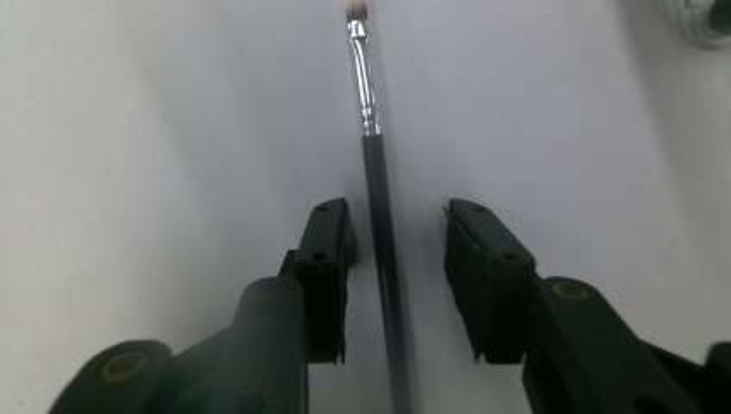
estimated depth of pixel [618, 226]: 0.106 m
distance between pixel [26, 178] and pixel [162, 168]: 0.043 m
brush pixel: [376, 214]
